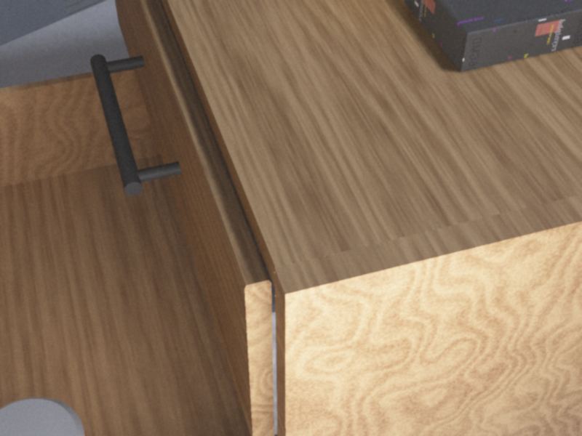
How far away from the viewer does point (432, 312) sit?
1.286 feet

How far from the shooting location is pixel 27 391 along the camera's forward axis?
66.4cm

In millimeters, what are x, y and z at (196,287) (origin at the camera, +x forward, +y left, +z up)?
(736, 80, -59)

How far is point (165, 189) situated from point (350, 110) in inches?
16.37

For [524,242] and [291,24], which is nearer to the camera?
[524,242]

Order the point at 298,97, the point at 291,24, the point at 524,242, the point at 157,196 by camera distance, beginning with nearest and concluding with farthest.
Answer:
the point at 524,242 < the point at 298,97 < the point at 291,24 < the point at 157,196

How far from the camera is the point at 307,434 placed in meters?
0.43

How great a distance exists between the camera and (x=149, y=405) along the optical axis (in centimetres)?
65.5

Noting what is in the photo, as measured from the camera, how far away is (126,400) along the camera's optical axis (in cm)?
65.8

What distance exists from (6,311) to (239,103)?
377mm

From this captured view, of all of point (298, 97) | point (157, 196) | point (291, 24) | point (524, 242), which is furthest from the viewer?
point (157, 196)

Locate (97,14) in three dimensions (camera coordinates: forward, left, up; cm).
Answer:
(105.9, 23.6, 25.0)

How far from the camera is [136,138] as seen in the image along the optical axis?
32.67 inches

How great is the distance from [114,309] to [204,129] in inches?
12.42

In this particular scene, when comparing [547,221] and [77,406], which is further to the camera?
[77,406]

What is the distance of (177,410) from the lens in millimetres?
653

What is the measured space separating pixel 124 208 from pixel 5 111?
0.14 meters

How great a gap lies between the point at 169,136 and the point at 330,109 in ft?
0.47

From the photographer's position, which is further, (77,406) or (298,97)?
(77,406)

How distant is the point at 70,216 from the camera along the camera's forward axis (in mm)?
793

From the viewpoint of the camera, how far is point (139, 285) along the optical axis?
737 mm

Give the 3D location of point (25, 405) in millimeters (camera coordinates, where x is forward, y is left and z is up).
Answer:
(515, 158, -112)

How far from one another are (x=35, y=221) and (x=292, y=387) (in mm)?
460
